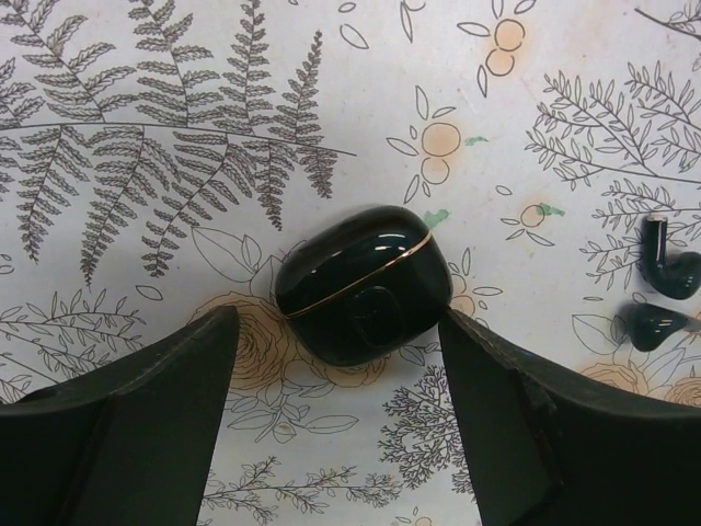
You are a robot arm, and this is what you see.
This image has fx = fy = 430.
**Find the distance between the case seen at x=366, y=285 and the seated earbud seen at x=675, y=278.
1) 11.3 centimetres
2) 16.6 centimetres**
1)

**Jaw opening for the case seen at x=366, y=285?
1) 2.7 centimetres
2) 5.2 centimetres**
2)

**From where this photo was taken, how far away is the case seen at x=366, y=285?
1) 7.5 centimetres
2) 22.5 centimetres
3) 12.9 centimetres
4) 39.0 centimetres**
3)

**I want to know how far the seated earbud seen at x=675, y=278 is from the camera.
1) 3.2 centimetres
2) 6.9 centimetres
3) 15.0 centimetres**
3)

